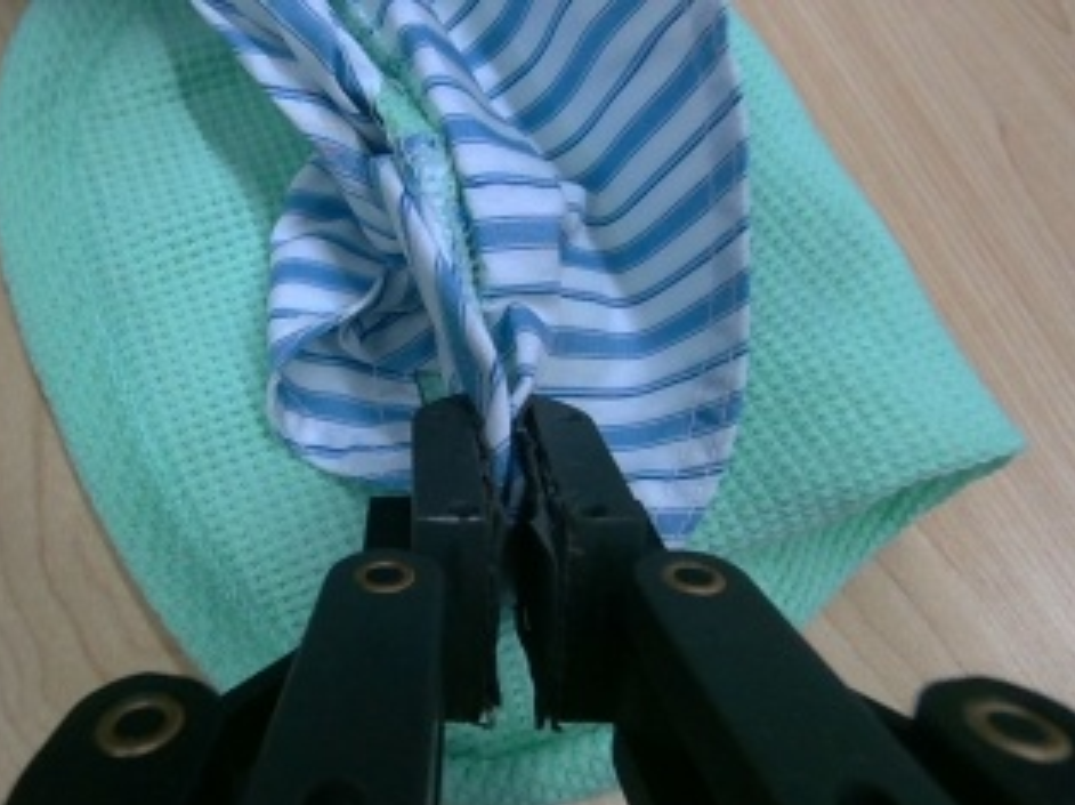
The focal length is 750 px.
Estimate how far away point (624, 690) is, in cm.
7.3
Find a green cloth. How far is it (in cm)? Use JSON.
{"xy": [145, 155], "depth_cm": 12.6}
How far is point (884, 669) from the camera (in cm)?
13.3
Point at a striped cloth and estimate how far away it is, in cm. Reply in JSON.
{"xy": [508, 262], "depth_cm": 9.6}
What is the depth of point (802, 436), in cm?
12.0
